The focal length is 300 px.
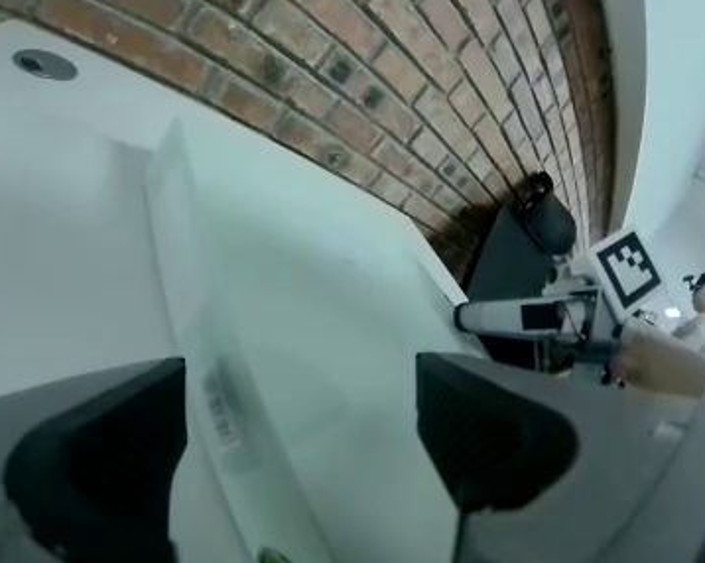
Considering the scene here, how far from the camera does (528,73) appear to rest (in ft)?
1.63

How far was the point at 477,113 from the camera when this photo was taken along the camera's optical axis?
0.53 m

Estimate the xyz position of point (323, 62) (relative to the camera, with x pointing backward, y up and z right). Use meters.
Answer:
(-0.336, 0.300, -0.030)

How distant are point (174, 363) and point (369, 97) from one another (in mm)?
466

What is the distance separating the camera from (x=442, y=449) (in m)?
0.08

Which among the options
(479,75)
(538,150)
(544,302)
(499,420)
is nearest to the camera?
(499,420)

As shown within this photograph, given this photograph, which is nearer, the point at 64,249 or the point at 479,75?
the point at 64,249

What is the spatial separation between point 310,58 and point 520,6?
413 mm

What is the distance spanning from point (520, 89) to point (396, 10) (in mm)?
370

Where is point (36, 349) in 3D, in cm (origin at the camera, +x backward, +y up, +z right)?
(-8.4, -3.7, -12.6)

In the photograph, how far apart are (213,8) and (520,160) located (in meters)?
0.80

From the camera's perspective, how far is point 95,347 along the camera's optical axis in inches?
4.17

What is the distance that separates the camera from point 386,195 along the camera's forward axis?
2.029 feet

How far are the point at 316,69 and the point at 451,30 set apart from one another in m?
0.24

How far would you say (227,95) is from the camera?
1.048 ft

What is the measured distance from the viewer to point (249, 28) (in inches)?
10.26

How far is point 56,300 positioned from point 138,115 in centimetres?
21.6

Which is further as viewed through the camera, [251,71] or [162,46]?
[251,71]

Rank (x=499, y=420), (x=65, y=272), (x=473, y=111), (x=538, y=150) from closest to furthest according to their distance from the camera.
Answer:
(x=499, y=420) → (x=65, y=272) → (x=473, y=111) → (x=538, y=150)

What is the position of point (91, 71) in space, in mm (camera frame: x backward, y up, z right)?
(-181, 205, -266)

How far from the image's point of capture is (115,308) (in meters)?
0.12

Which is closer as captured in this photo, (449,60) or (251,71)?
(251,71)

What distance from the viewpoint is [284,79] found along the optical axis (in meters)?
0.34
